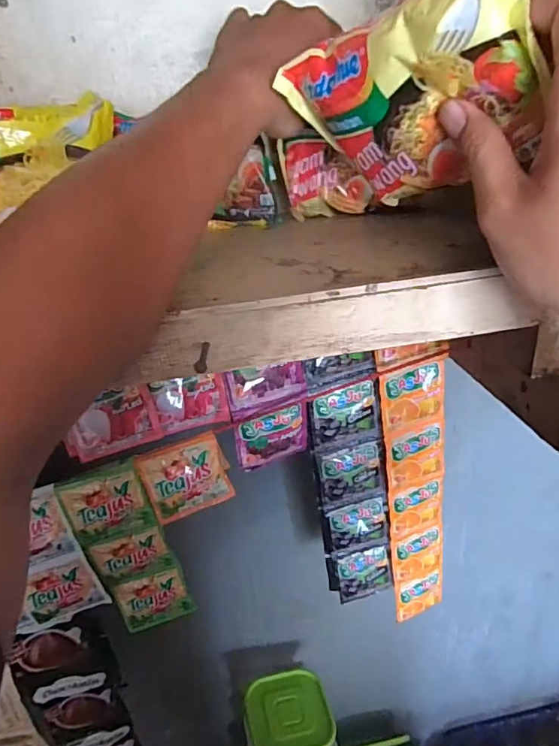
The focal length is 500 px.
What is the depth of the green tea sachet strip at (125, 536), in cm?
48.3
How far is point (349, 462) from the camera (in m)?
0.540
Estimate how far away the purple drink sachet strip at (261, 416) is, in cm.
47.0
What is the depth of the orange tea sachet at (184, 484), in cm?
45.3
